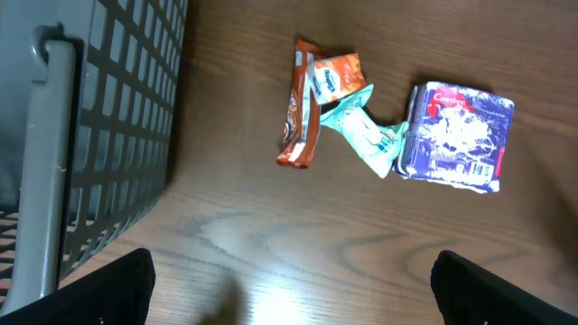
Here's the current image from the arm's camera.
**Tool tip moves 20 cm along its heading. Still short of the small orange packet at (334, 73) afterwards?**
yes

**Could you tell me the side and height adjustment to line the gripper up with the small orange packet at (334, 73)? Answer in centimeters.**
right by 5.4 cm and up by 1.1 cm

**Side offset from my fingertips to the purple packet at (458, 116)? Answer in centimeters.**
right by 20.8 cm

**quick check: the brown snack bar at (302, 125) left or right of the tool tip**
right

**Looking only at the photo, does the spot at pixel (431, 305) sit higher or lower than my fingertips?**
lower

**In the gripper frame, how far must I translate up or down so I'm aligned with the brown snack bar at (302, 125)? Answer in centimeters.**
down by 5.1 cm

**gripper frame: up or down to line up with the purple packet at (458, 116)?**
down

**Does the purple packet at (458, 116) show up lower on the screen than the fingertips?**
no

